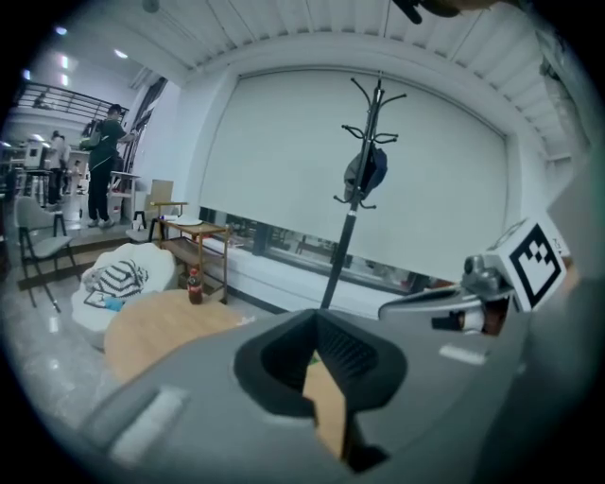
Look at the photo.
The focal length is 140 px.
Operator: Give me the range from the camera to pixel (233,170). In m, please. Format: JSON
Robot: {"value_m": 1.316}
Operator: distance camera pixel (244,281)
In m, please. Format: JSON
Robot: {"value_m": 1.208}
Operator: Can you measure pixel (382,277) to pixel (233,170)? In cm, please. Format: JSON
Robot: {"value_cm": 191.4}
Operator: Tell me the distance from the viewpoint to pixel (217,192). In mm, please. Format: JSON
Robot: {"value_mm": 1384}
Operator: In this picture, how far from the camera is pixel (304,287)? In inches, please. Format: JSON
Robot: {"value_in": 43.4}
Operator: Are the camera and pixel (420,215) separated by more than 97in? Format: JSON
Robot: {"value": false}
